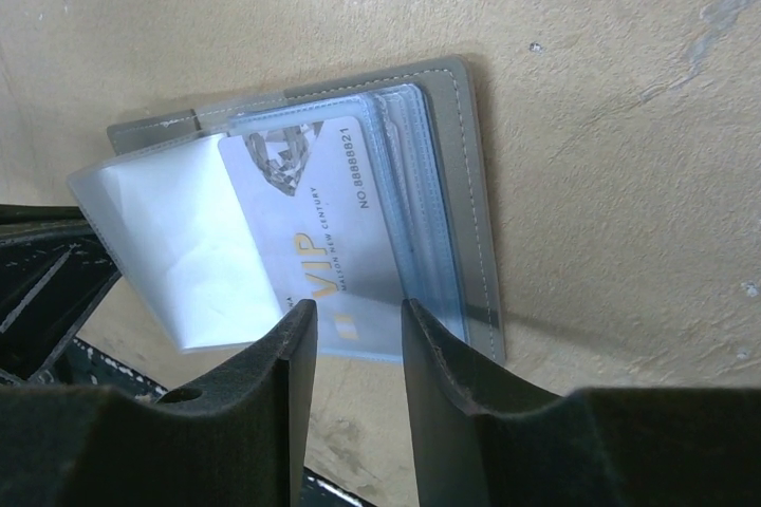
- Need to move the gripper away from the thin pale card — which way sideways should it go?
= right
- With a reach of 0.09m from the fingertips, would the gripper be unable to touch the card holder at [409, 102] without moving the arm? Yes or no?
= No.
